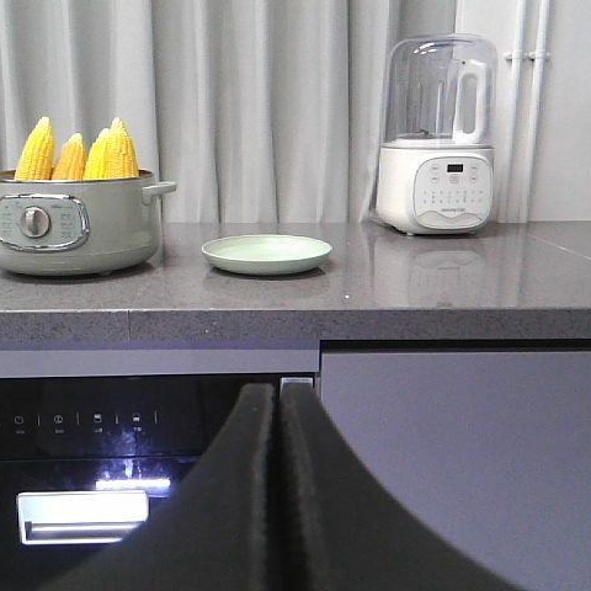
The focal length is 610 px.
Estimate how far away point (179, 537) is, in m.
0.068
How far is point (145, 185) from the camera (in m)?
0.861
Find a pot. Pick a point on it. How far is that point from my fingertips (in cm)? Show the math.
Where the fingertips would meet: pixel (279, 429), depth ≈ 12.0 cm
Pot: pixel (46, 227), depth ≈ 77.6 cm
Forward = object depth - fingertip depth = 77.6 - 12.0 = 65.6 cm
Right of the fingertips ≈ -29.4 cm
Down from the fingertips ≈ -9.3 cm
Total distance = sqrt(forward^2 + right^2 + down^2) = sqrt(65.6^2 + (-29.4)^2 + (-9.3)^2) = 72.5 cm
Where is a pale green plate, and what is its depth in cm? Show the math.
Location: (250, 261)
Opposite edges: (203, 254), (329, 254)
Apparent span = 329 - 203 = 126 px
Physical span ≈ 17.8 cm
Distance = focal length * physical span / apparent span = 610 * 17.8 / 126 = 86.2 cm
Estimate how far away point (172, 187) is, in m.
0.880
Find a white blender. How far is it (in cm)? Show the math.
Location: (436, 150)
Opposite edges: (433, 232), (438, 35)
Apparent span = sqrt((438 - 433)^2 + (232 - 35)^2) = 197 px
Physical span ≈ 35.6 cm
Distance = focal length * physical span / apparent span = 610 * 35.6 / 197 = 110.2 cm
